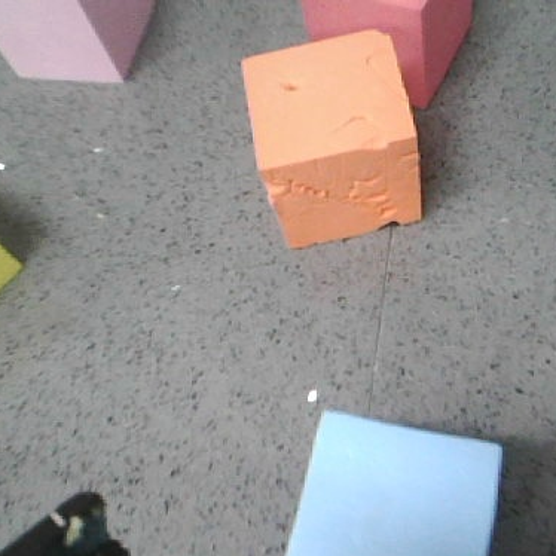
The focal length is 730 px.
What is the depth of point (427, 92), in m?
0.350
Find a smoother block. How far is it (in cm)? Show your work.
Location: (330, 115)
Edge pixels: (314, 44), (355, 234)
Size in the image = √((355 − 314)² + (234 − 44)²) = 194 px
Actual size ≈ 8.0 cm
Depth = focal length × actual size ÷ size in the image = 730 × 8.0 ÷ 194 = 30.1 cm
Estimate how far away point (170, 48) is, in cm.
39.8
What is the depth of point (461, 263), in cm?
32.2
